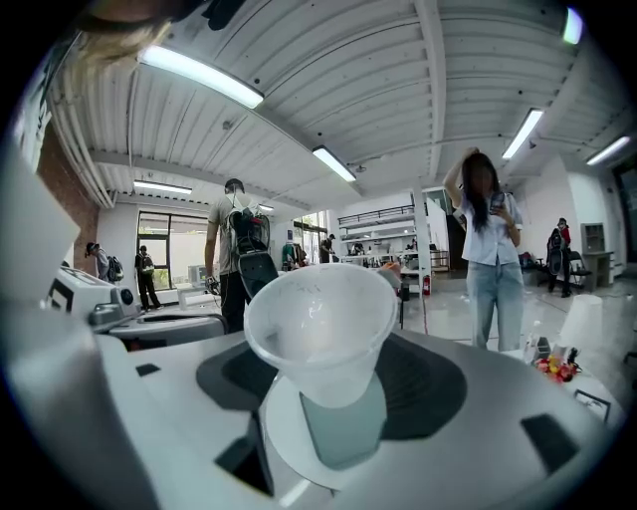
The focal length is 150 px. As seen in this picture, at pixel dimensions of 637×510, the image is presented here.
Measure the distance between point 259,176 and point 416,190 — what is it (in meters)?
3.763

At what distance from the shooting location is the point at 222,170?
246.2 cm

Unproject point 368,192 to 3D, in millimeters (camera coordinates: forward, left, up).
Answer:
(4033, -1267, 1736)

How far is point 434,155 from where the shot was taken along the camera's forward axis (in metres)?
2.164

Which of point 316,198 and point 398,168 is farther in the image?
point 316,198

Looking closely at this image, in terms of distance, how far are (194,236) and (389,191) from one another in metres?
5.954

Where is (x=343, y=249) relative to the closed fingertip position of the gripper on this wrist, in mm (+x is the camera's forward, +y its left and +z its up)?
(4032, -545, 154)

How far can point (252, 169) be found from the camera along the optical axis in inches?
104.41

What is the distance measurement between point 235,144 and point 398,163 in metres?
3.136

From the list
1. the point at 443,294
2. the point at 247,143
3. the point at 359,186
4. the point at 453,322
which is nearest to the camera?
the point at 453,322

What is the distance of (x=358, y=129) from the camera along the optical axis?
185.8 centimetres

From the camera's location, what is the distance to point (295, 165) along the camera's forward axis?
2.711 meters

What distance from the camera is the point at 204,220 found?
4076 mm

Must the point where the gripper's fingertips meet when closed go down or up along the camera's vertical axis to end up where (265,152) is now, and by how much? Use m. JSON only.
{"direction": "up", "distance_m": 1.801}

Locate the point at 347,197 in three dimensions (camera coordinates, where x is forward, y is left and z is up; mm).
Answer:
(4322, -700, 1671)

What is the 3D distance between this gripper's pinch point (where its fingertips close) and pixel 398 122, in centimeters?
271.0

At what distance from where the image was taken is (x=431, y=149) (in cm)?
212.9

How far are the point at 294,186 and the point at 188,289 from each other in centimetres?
318.1

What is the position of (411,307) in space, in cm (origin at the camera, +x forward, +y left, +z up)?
(249.6, -163.4, -101.9)

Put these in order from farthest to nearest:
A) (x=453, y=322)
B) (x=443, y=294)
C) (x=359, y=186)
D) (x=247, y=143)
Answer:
(x=359, y=186) → (x=443, y=294) → (x=247, y=143) → (x=453, y=322)

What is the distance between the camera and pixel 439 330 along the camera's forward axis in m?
1.538

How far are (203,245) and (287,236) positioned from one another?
310.1 cm

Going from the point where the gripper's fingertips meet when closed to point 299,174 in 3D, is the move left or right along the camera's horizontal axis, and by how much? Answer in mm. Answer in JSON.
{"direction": "left", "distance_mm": 559}

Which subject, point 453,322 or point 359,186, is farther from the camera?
point 359,186

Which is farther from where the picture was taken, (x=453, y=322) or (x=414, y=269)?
(x=414, y=269)

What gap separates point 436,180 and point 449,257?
2834 millimetres

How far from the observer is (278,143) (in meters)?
2.053
